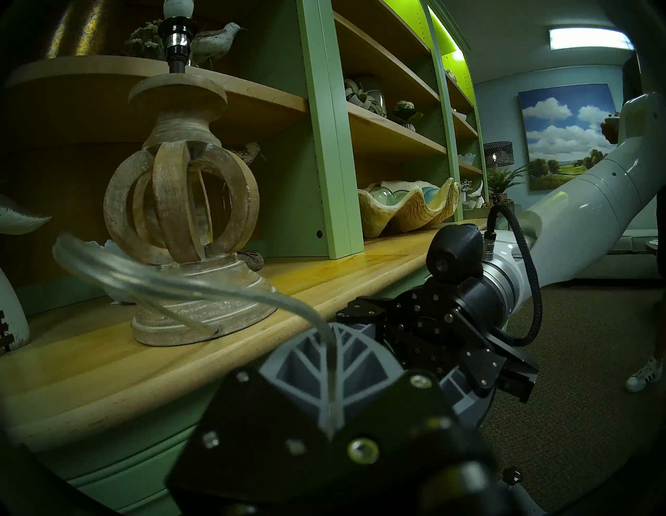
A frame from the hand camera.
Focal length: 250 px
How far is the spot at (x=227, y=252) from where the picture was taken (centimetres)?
Roughly 22.6 centimeters.
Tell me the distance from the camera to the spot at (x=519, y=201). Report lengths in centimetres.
Roughly 284.8 centimeters.
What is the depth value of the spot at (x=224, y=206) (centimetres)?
Roughly 61.3 centimeters.
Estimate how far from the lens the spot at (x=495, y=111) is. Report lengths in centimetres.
Roughly 279.5 centimeters.
